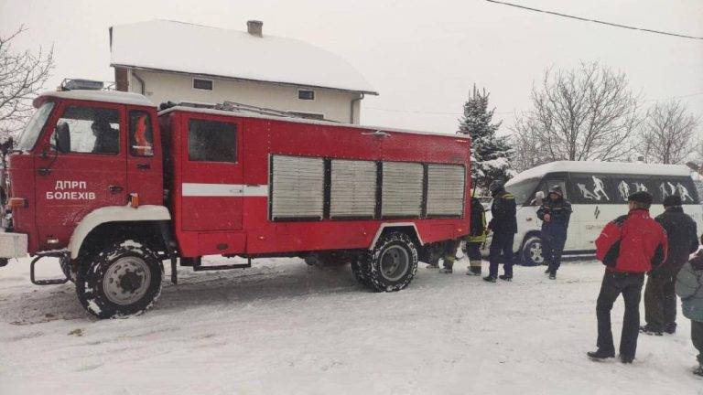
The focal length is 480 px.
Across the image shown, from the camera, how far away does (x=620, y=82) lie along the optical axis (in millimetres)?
26125

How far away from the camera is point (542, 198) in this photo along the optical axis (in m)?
11.8

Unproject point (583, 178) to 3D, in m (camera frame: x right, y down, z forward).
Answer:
(6.03, -0.49, 12.40)

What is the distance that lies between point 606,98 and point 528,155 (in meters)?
11.5

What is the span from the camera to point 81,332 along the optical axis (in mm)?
5707

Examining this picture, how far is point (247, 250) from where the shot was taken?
7074 mm

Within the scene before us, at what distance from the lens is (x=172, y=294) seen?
7.76 metres

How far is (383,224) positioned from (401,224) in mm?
350

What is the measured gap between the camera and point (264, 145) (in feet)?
23.3

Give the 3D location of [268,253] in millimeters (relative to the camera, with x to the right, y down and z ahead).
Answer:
(-1272, 865, 7332)

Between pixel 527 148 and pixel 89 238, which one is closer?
pixel 89 238

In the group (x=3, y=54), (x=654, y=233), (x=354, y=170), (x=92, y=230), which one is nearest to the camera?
(x=654, y=233)

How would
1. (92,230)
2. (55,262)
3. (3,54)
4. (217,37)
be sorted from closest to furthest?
(92,230) → (55,262) → (3,54) → (217,37)

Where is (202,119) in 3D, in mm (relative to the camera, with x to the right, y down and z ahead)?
(-2094, -1102, 6719)

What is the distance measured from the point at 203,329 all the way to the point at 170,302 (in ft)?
5.50

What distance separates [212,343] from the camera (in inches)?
212

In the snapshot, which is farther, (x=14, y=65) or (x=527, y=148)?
(x=527, y=148)

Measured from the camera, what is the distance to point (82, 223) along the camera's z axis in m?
6.01

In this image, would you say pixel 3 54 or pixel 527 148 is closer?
pixel 3 54

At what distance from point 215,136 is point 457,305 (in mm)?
4356

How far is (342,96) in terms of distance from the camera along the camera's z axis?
25.2 m

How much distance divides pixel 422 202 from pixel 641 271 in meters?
4.11

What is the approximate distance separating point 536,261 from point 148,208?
922cm
